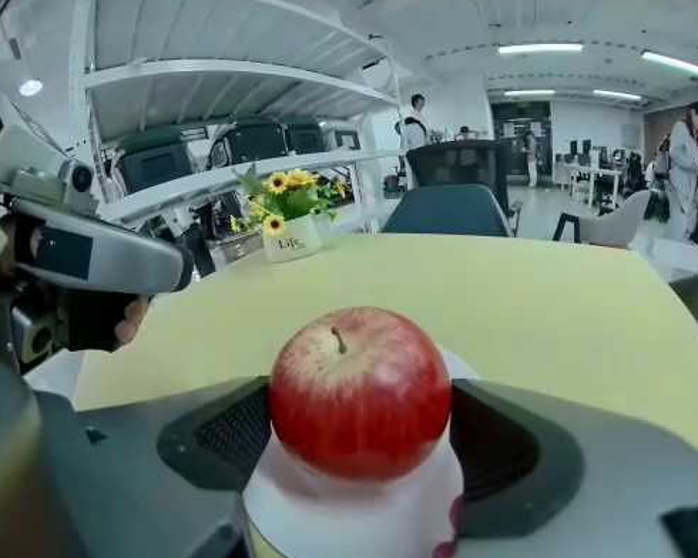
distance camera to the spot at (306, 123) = 40 inches
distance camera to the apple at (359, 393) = 2 inches
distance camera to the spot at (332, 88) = 40 inches
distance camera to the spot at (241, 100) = 35 inches
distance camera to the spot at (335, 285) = 12 inches
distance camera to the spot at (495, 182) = 31 inches
